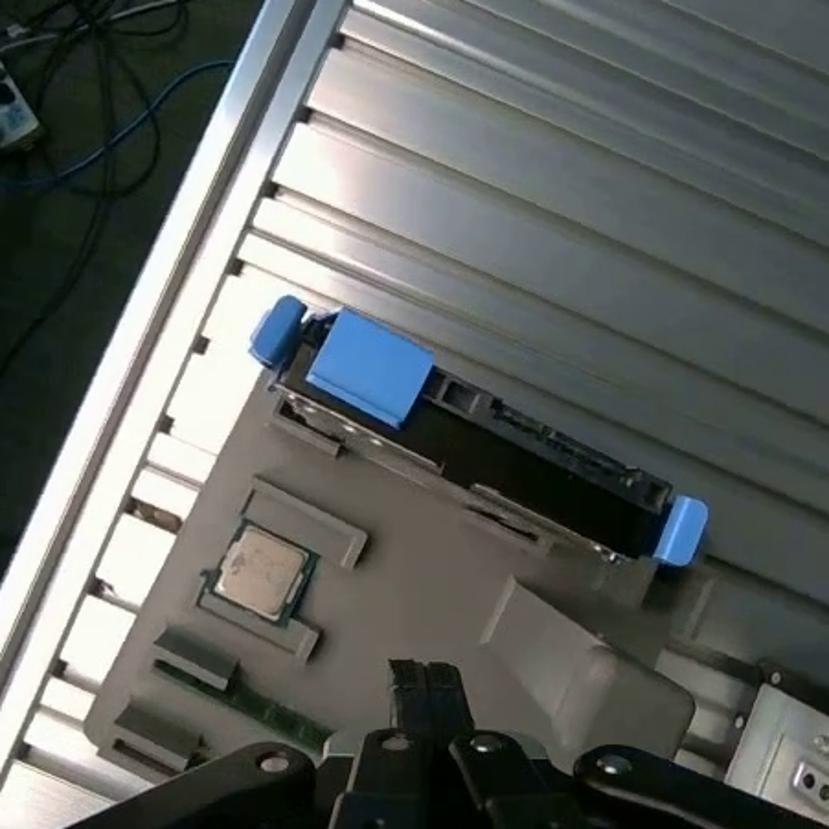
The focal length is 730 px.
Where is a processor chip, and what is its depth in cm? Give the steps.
Position in the image: (261, 570)
Endpoints: (227, 556), (299, 592)
Apparent size = sqrt((299 - 227)**2 + (592 - 556)**2) = 80 px
True size ~ 3.5 cm
Depth = focal length * true size / apparent size = 730 * 3.5 / 80 = 31.9 cm
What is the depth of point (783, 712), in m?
0.319
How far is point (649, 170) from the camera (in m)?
0.342
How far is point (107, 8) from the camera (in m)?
1.155
